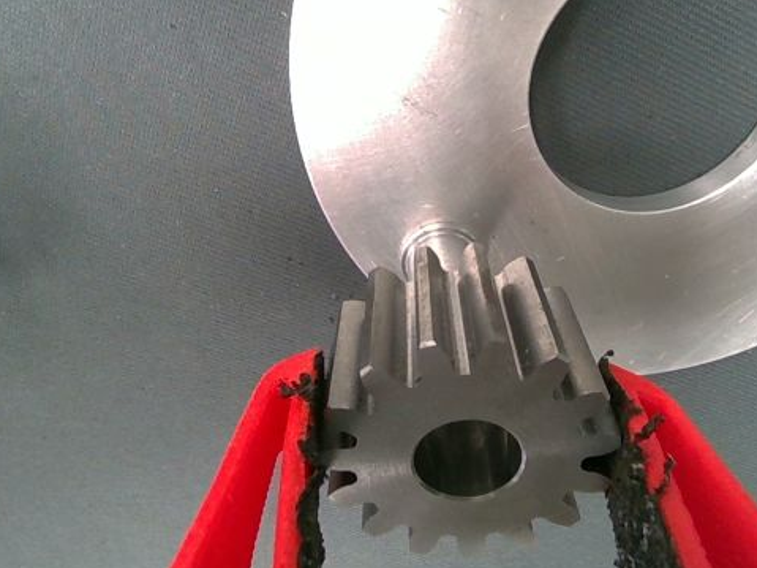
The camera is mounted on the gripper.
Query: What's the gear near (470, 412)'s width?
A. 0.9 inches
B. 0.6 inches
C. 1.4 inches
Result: C. 1.4 inches
